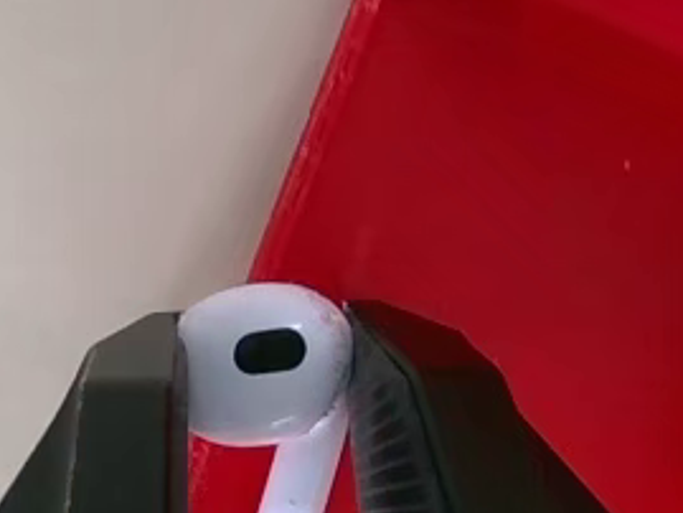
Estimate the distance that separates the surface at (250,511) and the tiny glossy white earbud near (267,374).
Roughly 2.2 cm in a straight line.
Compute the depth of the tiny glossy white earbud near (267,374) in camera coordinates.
Close to 9.5 cm.
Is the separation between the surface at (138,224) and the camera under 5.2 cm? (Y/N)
N
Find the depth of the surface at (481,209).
Estimated at 10.7 cm.
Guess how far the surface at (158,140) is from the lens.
10.2 cm.
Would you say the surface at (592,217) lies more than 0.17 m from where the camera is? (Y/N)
N
